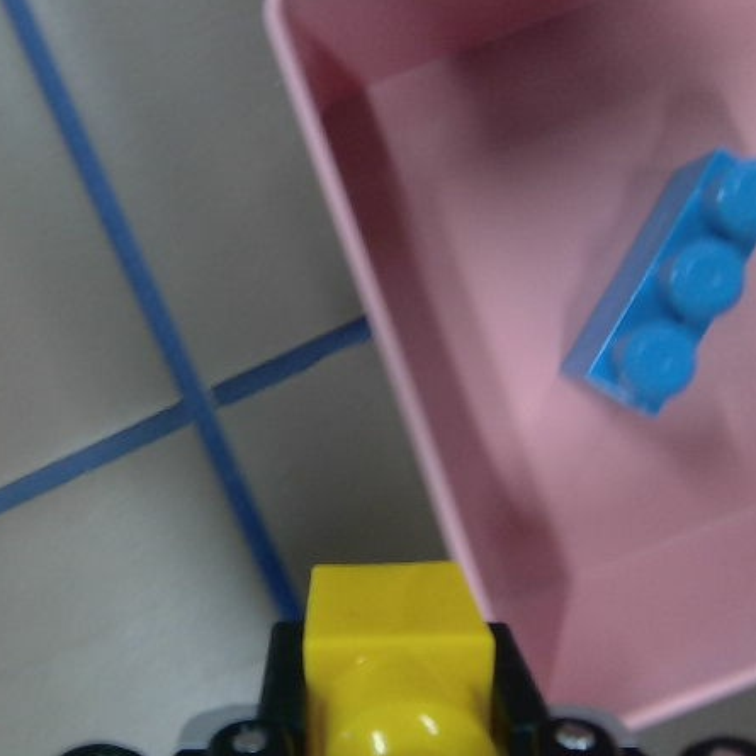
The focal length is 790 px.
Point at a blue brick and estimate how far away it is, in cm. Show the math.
Location: (678, 277)
Edges: (612, 398), (750, 160)
Size in the image = √((750 - 612)² + (398 - 160)²) = 275 px
Actual size ≈ 9.2 cm
Depth = focal length × actual size / size in the image = 790 × 9.2 / 275 = 26.4 cm
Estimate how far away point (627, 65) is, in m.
0.307
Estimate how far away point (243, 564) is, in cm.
31.0
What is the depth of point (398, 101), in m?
0.307
